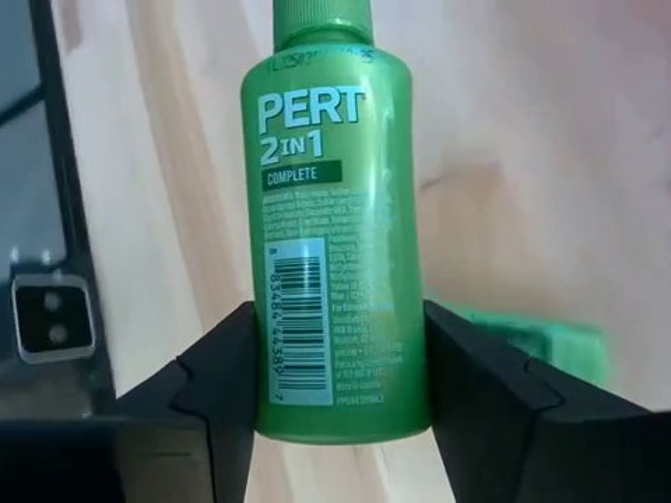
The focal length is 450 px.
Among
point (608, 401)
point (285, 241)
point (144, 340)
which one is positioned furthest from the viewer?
point (144, 340)

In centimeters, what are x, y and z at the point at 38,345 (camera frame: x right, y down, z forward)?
(-15.1, 4.8, 21.9)

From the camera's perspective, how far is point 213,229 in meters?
0.243

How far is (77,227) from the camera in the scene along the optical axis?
0.275 meters

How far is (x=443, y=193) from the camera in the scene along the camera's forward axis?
20.4cm

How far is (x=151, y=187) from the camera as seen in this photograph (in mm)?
260

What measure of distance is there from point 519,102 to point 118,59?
241 mm

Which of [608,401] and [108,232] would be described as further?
[108,232]

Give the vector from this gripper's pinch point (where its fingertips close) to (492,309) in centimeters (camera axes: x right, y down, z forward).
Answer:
(6.2, 0.6, 8.3)

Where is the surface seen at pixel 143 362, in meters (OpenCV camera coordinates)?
(-0.108, 0.062, 0.248)

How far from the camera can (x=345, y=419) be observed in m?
0.083

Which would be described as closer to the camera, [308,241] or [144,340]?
[308,241]

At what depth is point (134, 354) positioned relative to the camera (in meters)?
0.251

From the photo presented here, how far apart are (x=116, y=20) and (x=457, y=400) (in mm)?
315

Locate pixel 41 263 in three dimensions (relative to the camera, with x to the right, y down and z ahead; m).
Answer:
(-0.169, 0.007, 0.248)

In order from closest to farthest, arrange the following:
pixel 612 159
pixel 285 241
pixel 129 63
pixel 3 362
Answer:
pixel 285 241 → pixel 612 159 → pixel 3 362 → pixel 129 63

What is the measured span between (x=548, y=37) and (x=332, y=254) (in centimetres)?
17.1

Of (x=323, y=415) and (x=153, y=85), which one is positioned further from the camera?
(x=153, y=85)

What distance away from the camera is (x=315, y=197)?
0.085 meters

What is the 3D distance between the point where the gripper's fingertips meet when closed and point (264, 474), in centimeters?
14.5

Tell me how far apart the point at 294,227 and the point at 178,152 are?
0.645 ft

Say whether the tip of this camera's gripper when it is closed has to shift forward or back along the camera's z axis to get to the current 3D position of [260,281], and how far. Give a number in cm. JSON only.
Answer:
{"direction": "back", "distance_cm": 2.0}

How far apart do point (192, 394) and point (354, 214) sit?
0.139 ft

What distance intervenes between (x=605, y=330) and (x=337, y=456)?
4.83 inches

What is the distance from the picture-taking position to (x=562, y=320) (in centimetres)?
18.4

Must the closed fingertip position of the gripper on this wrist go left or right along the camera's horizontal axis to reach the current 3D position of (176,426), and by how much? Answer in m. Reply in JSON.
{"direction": "left", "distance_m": 0.020}

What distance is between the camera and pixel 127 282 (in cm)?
25.8
